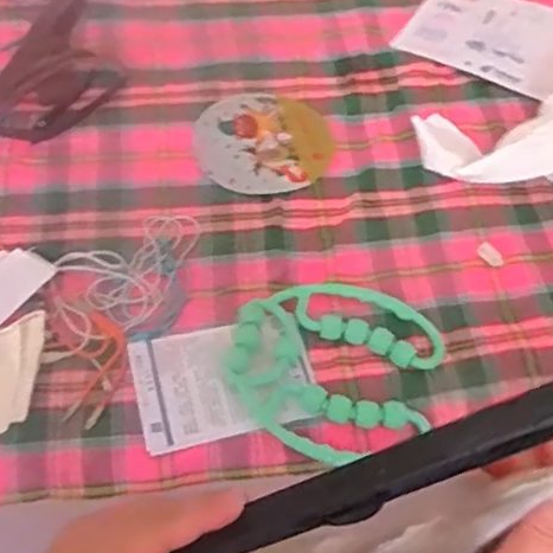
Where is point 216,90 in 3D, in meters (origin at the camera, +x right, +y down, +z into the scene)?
(-0.096, -0.296, 1.131)

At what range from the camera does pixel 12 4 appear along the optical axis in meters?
1.235

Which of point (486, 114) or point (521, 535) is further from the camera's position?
point (486, 114)

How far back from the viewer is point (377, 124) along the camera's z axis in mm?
1114

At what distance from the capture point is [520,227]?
3.312 ft

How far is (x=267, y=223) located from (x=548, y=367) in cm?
42.8

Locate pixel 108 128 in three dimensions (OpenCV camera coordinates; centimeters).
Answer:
(-25.6, -22.5, 108.3)

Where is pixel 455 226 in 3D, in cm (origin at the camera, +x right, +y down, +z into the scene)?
(26.3, -7.3, 101.9)

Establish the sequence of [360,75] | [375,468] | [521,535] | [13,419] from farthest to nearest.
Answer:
[360,75]
[13,419]
[375,468]
[521,535]

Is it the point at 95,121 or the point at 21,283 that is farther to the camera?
the point at 95,121

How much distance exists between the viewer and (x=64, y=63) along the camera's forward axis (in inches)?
45.29

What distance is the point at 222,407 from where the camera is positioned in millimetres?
820

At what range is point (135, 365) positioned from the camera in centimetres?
85.3

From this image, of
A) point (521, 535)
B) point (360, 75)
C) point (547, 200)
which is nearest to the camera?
point (521, 535)

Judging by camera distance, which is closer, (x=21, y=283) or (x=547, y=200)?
(x=21, y=283)

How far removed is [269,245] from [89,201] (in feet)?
0.876

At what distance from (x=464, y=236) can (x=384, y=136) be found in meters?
0.217

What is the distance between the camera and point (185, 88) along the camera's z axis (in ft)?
3.756

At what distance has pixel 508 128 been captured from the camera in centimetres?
109.9

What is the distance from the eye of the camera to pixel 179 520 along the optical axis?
1.162 ft

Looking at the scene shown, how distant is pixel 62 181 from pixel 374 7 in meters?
0.642

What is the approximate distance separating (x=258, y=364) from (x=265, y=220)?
9.51 inches

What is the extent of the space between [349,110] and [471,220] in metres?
0.272
